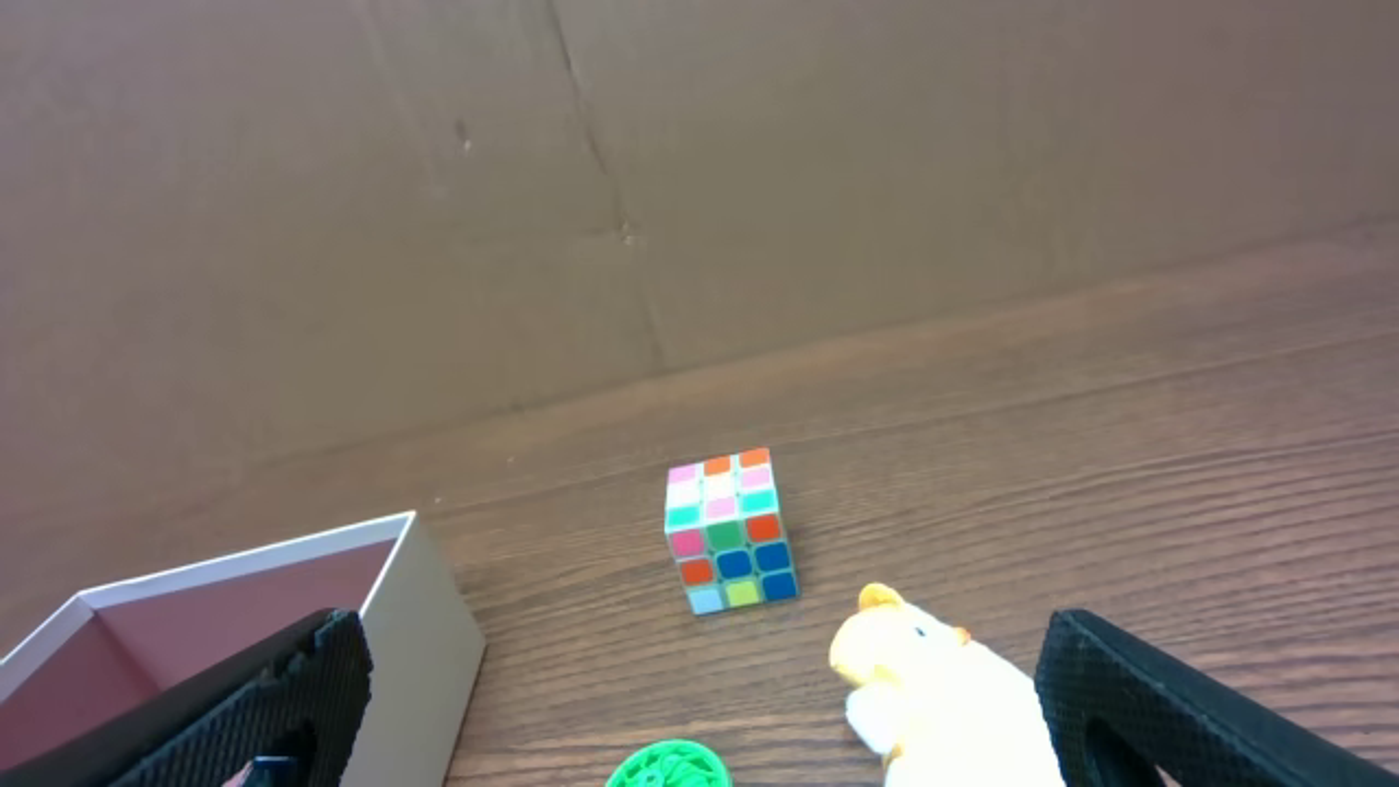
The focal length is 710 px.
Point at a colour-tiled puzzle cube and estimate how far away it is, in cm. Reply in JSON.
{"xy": [726, 534], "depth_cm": 34.0}
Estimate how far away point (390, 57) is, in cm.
53.3
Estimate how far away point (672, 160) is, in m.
0.558
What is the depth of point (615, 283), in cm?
60.6
